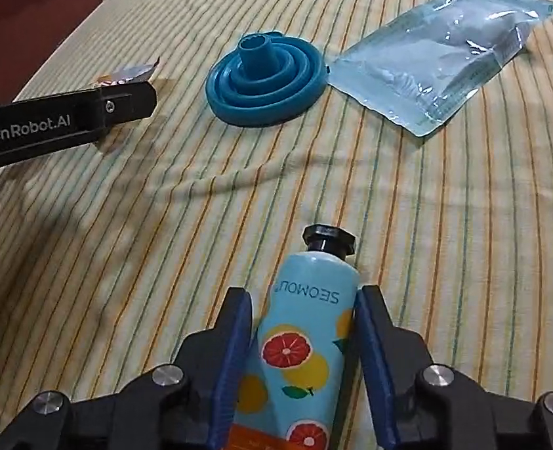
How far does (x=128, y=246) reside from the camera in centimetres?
16.3

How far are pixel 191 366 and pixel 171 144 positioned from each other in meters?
0.130

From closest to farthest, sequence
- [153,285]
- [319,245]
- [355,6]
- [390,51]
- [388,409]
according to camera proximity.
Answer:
[388,409] < [319,245] < [153,285] < [390,51] < [355,6]

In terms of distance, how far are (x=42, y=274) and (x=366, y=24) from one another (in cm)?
21.9

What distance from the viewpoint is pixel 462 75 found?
0.165m

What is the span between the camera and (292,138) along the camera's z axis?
0.572 feet

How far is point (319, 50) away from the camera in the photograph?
0.205m

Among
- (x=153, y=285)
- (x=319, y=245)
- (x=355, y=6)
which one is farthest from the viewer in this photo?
(x=355, y=6)

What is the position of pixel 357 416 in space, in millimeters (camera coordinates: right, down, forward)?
(23, 58, 111)

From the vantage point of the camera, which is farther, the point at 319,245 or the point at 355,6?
the point at 355,6

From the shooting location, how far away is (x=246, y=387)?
9.9 centimetres

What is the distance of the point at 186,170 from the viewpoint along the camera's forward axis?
0.178 m

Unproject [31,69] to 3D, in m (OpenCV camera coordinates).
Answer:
(-0.212, -0.127, 0.283)

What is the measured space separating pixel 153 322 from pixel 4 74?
0.259m

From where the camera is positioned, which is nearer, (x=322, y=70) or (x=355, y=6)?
(x=322, y=70)

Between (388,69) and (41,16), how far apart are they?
11.64 inches

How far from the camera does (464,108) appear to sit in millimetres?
161

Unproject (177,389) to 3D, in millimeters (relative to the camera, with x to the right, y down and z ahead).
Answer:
(-20, 33, 74)

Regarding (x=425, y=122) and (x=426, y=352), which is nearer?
(x=426, y=352)

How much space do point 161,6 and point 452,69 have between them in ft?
0.793

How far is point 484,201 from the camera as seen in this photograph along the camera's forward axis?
0.137 m

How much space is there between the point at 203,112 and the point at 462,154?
126 mm

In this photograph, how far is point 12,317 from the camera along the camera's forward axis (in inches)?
6.18
